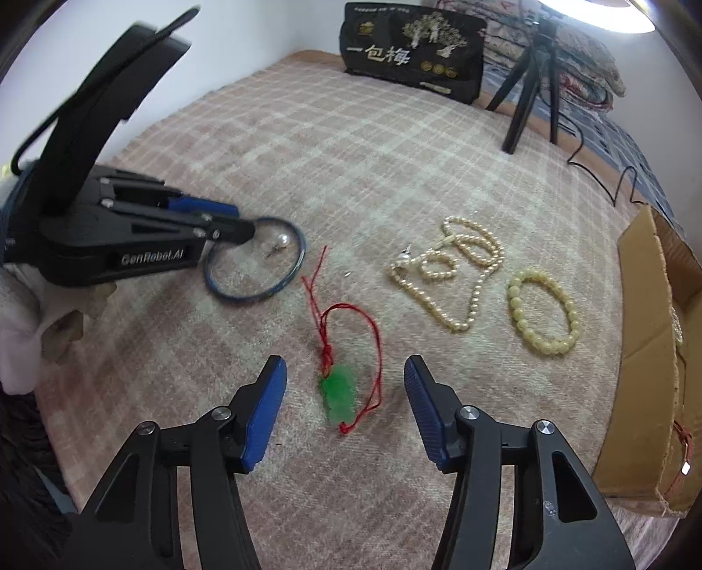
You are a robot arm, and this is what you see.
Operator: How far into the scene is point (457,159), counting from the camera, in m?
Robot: ~0.215 m.
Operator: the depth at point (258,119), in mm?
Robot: ~263 mm.
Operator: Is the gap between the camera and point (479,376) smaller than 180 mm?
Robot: Yes.
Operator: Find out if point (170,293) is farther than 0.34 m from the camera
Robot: No.
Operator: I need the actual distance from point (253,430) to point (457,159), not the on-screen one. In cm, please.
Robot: ~25.5 cm.
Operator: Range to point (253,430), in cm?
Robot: ~7.1 cm.
